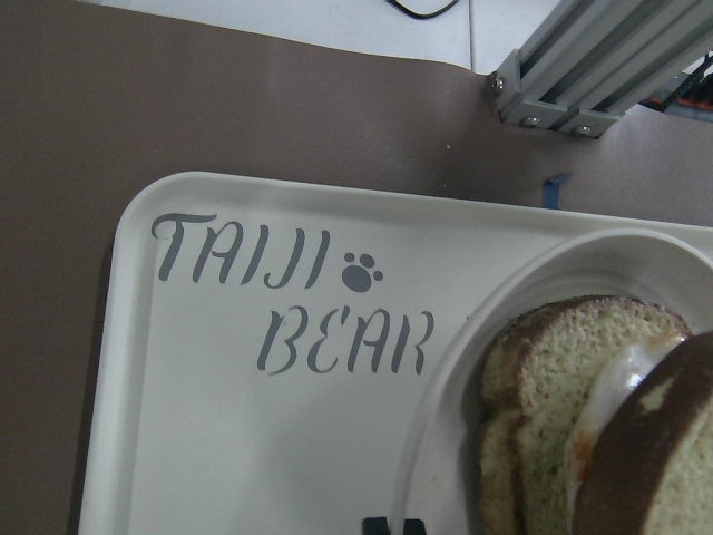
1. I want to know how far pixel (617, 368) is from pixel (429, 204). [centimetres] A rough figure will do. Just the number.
13
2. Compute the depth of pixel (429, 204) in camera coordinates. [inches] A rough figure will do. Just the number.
10
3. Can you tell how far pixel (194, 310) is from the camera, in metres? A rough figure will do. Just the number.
0.23
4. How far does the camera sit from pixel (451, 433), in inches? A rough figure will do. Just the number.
7
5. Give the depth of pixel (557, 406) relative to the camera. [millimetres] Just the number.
165
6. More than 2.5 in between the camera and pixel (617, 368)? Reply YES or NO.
YES.
